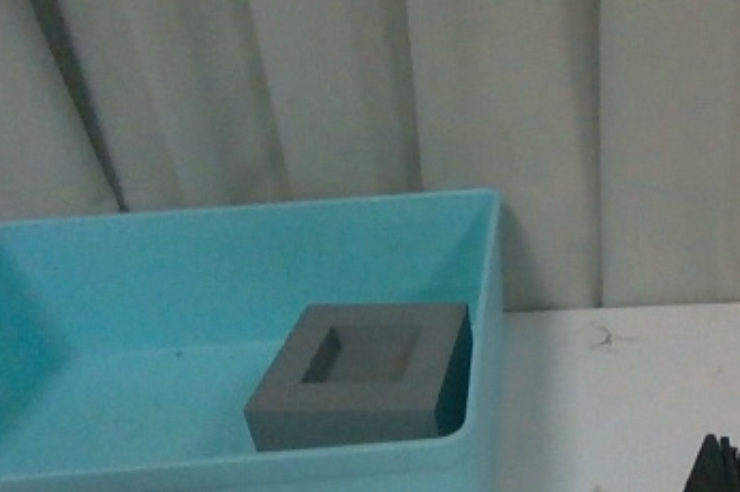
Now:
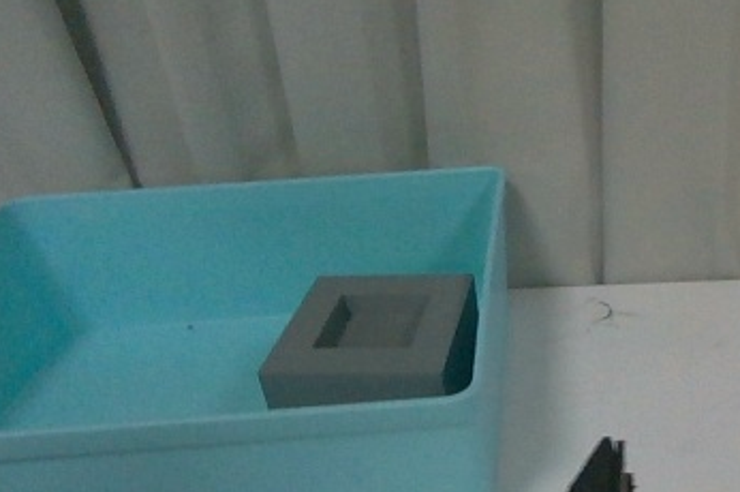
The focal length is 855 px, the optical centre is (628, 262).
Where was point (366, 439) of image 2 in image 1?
[355, 482]
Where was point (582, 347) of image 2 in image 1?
[580, 374]
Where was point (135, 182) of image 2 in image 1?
[121, 205]
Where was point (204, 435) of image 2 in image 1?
[185, 479]
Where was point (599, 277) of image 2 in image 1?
[598, 300]
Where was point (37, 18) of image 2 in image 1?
[18, 39]
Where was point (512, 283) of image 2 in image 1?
[508, 308]
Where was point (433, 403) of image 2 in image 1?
[424, 445]
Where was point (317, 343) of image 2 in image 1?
[306, 377]
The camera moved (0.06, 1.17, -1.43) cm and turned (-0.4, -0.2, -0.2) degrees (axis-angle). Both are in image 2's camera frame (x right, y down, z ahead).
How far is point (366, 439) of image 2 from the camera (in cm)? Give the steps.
Match in image 1: (355, 482)
Lens distortion: small
Without the rotation = (355, 482) rotated by (0.4, 0.2, 0.2) degrees = (358, 474)
Parallax in y = 474 − 439 = 35 px
Pixels from centre = 474 − 262 = 212 px
Depth = (focal length × move down − pixels from centre × move ahead) / parallax = (855 × 1.17 − 212 × (-1.43)) / 35 = (1000.35 − (-303.16)) / 35 = 1303.51 / 35 = 37.2 cm
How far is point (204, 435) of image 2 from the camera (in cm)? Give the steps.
Match in image 1: (185, 479)
Lens distortion: small
Without the rotation = (185, 479) rotated by (0.4, 0.2, 0.2) degrees = (189, 471)
Parallax in y = 471 − 435 = 36 px
Pixels from centre = 471 − 262 = 209 px
Depth = (focal length × move down − pixels from centre × move ahead) / parallax = (855 × 1.17 − 209 × (-1.43)) / 36 = (1000.35 − (-298.87)) / 36 = 1299.22 / 36 = 36.1 cm
